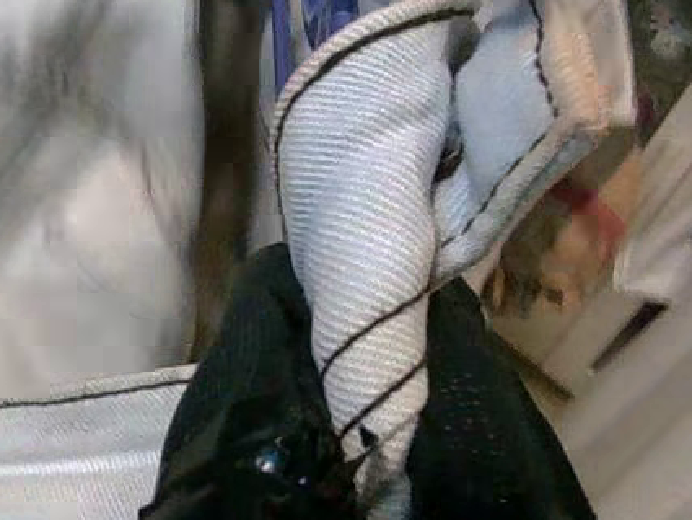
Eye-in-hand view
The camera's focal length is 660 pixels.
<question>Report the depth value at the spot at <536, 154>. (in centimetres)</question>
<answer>Approx. 6.3 cm</answer>
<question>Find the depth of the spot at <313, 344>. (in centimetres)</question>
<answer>Approx. 6.5 cm</answer>
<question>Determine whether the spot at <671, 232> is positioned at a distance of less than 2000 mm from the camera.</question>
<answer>Yes</answer>
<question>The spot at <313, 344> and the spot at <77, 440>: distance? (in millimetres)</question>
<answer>Approx. 54 mm</answer>
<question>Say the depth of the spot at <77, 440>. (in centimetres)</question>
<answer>Approx. 9.9 cm</answer>
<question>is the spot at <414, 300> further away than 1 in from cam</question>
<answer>Yes</answer>
